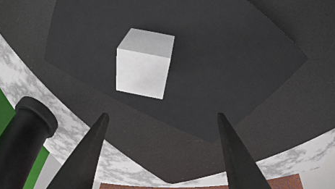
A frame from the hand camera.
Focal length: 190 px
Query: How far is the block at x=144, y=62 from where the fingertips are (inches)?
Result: About 1.5 in.
